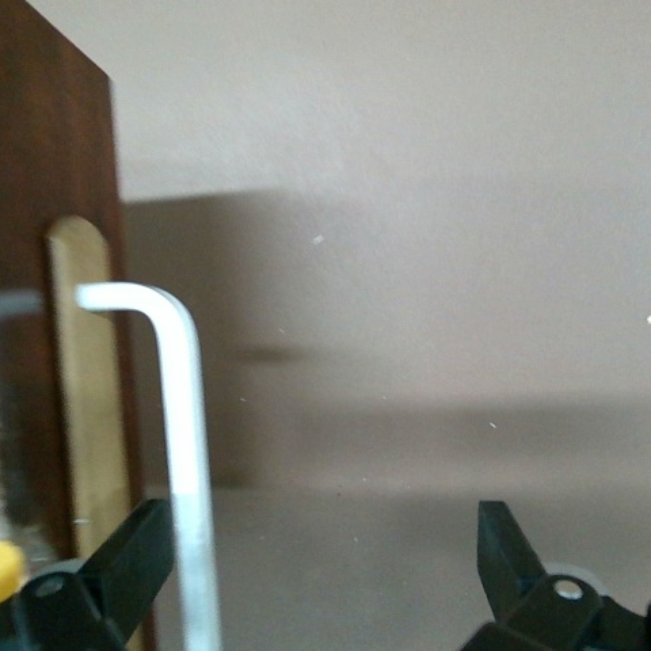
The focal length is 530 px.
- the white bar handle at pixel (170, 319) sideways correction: Left by 41 millimetres
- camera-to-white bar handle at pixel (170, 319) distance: 159 millimetres
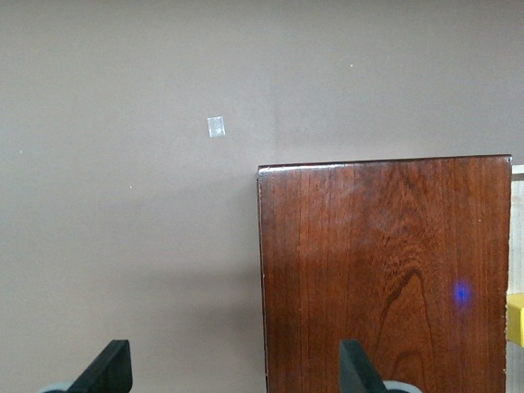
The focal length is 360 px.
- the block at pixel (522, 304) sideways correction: Right by 341 millimetres
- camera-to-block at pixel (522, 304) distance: 423 millimetres
